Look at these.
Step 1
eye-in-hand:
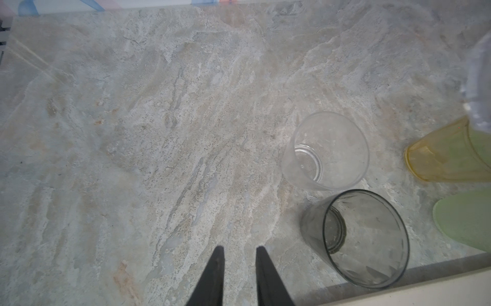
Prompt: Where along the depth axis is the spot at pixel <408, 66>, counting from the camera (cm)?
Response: Around 29.4 cm.

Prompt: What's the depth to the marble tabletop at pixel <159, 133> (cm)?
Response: 24.6 cm.

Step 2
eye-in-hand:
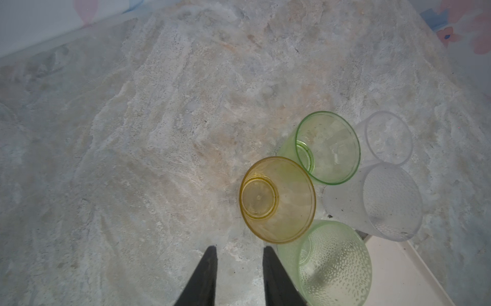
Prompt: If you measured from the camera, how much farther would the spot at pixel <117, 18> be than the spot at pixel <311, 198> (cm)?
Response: It's 8.6 cm deeper.

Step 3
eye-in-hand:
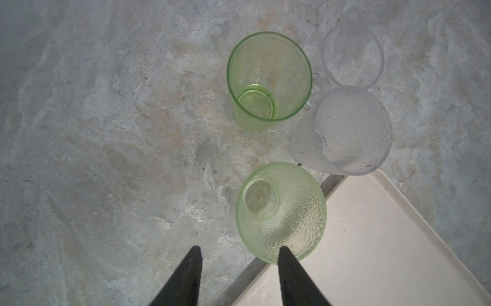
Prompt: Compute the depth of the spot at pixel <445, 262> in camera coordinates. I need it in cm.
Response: Around 22.8 cm.

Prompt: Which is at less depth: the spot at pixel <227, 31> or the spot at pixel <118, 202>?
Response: It's the spot at pixel <118, 202>.

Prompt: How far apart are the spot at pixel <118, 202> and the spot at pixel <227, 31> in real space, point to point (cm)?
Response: That's roughly 24.3 cm.

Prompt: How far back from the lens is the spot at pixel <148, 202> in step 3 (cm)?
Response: 20.1 cm from the camera.

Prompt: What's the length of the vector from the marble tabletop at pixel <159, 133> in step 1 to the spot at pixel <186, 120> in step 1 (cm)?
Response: Somewhere around 4.1 cm.

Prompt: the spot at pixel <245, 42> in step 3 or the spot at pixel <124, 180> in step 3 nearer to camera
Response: That would be the spot at pixel <245, 42> in step 3.

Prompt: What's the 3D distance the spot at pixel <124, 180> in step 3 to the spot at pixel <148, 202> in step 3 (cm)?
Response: approx 3.7 cm

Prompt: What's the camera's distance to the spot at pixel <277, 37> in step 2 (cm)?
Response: Roughly 29.6 cm from the viewpoint.

